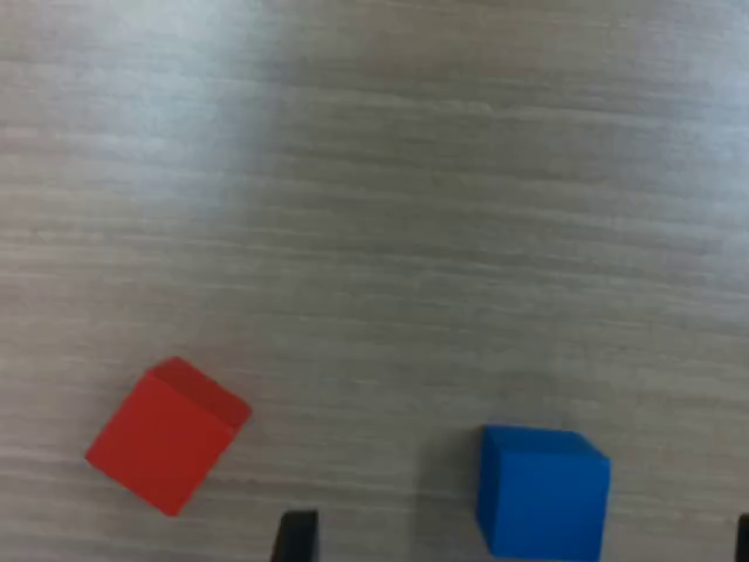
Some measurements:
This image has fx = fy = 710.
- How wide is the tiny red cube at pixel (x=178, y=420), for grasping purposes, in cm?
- approximately 2.5 centimeters
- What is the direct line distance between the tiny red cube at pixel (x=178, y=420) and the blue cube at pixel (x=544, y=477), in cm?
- approximately 8.6 centimeters
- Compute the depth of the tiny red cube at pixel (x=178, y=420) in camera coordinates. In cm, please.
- approximately 16.6 centimeters
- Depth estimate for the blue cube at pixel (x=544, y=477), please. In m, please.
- approximately 0.168 meters
